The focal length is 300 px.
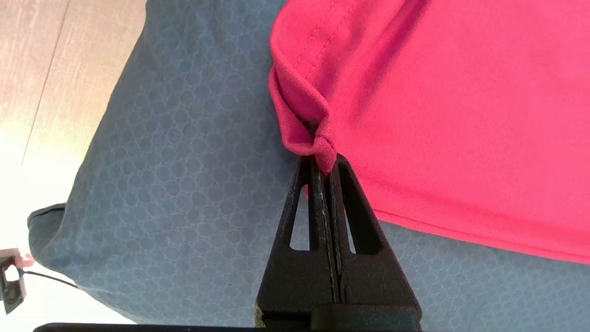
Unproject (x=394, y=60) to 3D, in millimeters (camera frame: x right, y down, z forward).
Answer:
(43, -47, 128)

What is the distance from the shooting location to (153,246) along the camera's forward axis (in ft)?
0.459

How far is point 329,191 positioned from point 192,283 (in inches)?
3.50

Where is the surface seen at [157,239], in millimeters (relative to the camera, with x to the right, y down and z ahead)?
(-63, 32, 139)

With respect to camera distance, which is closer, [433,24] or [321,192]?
[321,192]

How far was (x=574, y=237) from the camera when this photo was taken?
167 mm

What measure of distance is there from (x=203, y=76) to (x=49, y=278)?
737 millimetres

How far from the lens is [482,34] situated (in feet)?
0.455

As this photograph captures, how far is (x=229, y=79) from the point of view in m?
0.128

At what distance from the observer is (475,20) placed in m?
0.137

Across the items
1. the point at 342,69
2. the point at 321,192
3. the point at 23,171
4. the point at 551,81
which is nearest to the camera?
the point at 321,192

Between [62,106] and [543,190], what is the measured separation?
786mm

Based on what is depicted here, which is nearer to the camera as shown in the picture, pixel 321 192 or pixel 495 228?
pixel 321 192

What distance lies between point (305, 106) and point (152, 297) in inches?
4.74

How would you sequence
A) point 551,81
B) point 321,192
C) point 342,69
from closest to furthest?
point 321,192 → point 342,69 → point 551,81

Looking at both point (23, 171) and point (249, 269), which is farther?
point (23, 171)

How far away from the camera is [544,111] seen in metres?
0.154

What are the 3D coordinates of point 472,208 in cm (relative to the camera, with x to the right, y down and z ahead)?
(9.0, 1.9, 15.0)

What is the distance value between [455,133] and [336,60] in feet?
0.222

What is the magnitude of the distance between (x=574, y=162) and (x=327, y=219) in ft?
0.525

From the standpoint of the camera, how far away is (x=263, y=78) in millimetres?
127

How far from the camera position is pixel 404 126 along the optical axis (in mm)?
134

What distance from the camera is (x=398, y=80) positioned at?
13.0 cm
